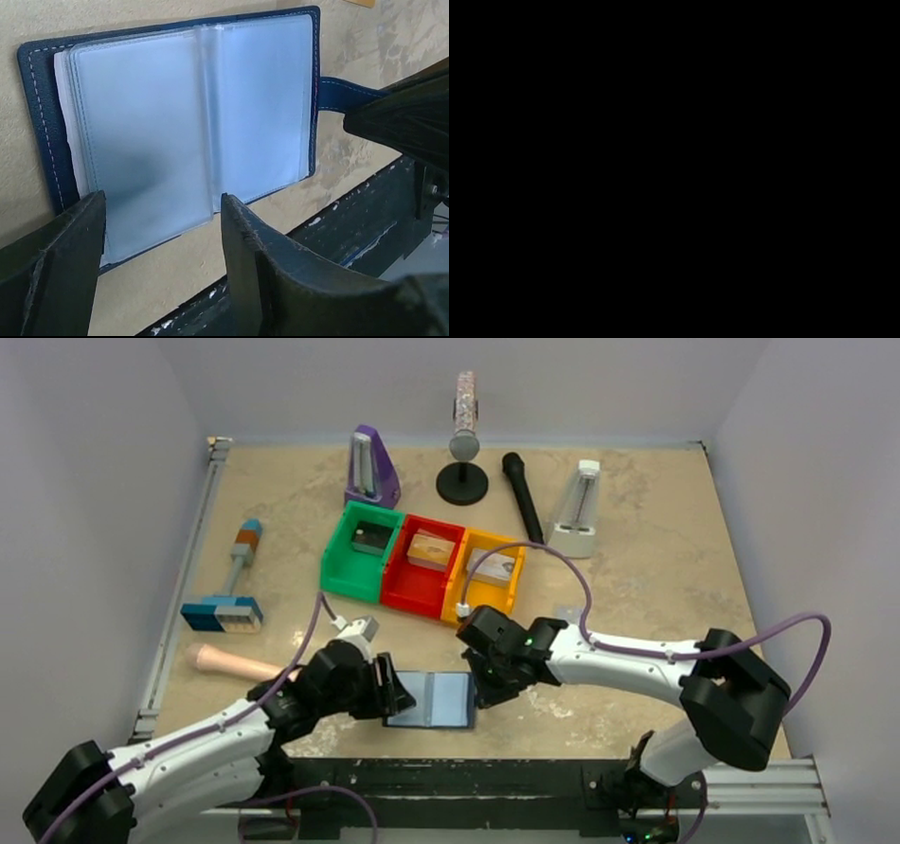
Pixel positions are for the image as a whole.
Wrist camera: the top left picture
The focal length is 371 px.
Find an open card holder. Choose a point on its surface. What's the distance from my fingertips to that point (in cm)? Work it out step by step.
Where the fingertips would meet: at (161, 200), depth ≈ 14.8 cm
Open card holder: at (186, 127), depth ≈ 16.8 cm
Forward = object depth - fingertip depth = 16.8 - 14.8 = 2.0 cm
Right of the fingertips ≈ 1.0 cm
Down from the fingertips ≈ -3.0 cm
Distance = sqrt(forward^2 + right^2 + down^2) = sqrt(2.0^2 + 1.0^2 + (-3.0)^2) = 3.7 cm
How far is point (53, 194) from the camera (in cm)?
14.5
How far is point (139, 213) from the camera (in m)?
0.164
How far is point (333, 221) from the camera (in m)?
0.288
